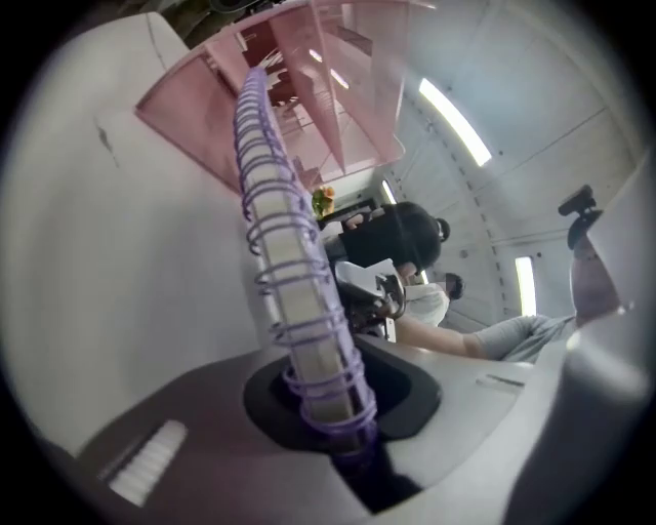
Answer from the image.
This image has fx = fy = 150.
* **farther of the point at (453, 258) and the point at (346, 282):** the point at (453, 258)
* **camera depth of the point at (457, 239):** 229 centimetres
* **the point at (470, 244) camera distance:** 200 centimetres
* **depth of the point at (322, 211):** 46 centimetres
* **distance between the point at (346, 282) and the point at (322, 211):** 36 centimetres
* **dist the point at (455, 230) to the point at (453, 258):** 62 centimetres
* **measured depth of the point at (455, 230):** 226 centimetres
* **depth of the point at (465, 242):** 210 centimetres
